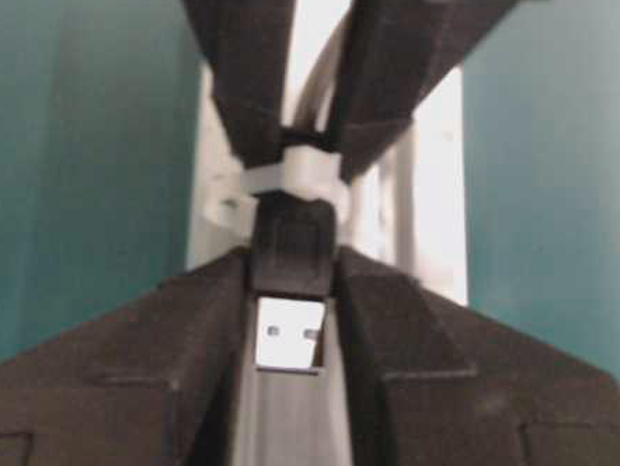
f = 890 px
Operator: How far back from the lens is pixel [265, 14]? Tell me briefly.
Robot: Pixel [265, 14] sits 114 millimeters from the camera.
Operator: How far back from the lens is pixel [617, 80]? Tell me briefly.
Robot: Pixel [617, 80] sits 229 millimeters from the camera.
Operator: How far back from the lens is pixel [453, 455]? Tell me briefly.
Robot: Pixel [453, 455] sits 74 millimeters from the camera.
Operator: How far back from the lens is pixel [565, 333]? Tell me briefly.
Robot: Pixel [565, 333] sits 208 millimeters from the camera.
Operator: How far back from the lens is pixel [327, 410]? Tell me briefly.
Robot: Pixel [327, 410] sits 187 millimeters from the camera.
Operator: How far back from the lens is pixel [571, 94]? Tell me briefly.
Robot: Pixel [571, 94] sits 228 millimeters from the camera.
